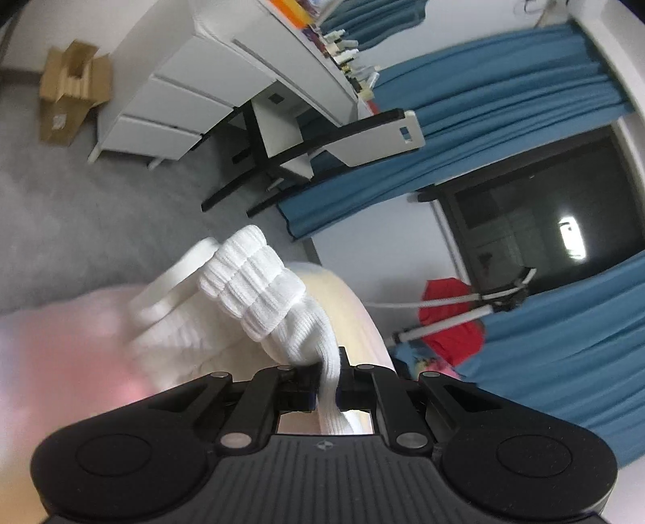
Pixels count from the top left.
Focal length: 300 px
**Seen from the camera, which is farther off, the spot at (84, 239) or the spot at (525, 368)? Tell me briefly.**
The spot at (525, 368) lies farther out.

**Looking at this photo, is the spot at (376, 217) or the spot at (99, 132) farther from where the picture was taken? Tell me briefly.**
The more distant is the spot at (376, 217).

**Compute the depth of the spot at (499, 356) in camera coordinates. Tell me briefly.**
It's 5.1 feet away.

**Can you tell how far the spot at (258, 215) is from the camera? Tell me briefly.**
The spot at (258, 215) sits about 5.3 feet away.

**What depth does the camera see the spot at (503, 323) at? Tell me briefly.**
I'd estimate 5.0 feet.

